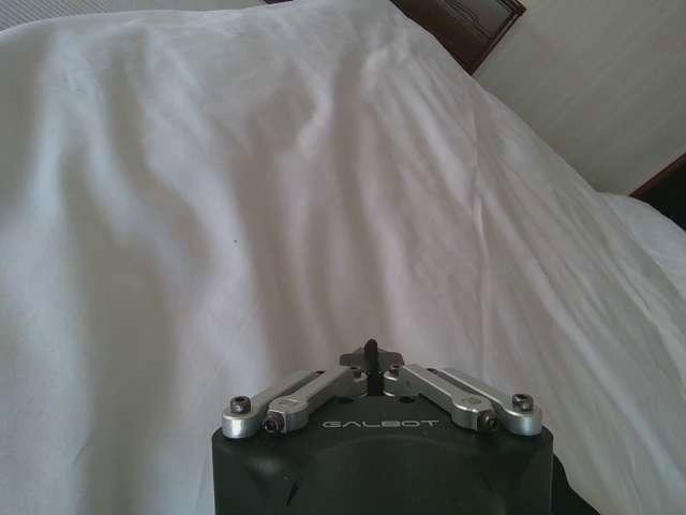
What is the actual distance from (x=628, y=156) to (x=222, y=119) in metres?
3.52

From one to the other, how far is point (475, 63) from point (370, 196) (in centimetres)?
253.5

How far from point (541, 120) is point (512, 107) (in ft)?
0.76

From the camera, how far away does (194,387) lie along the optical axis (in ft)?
0.55

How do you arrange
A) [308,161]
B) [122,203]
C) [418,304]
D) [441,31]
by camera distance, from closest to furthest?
[122,203], [418,304], [308,161], [441,31]

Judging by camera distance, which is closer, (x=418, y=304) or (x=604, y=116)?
(x=418, y=304)

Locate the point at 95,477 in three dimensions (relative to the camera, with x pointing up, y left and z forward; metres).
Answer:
(-0.066, 0.077, 0.129)

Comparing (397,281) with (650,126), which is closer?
(397,281)

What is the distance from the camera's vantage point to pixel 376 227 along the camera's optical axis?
0.34m

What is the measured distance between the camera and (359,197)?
1.156 ft

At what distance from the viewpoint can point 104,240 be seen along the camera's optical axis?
0.18 meters

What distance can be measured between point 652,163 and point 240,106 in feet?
11.73

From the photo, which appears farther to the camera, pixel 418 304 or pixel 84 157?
pixel 418 304

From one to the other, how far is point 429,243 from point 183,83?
230 millimetres

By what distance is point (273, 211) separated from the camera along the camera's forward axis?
270 mm

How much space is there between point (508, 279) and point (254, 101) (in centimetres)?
28.4

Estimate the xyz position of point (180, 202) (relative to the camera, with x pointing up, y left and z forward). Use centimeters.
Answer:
(3.3, 8.9, 22.8)

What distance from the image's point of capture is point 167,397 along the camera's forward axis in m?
0.16

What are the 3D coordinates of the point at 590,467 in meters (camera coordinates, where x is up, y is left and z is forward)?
(-0.152, -0.183, 0.312)

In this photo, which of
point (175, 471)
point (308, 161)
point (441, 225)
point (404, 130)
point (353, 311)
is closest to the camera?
point (175, 471)

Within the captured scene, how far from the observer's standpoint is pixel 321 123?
0.40 metres

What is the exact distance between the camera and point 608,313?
533 millimetres

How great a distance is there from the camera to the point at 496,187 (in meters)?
0.59
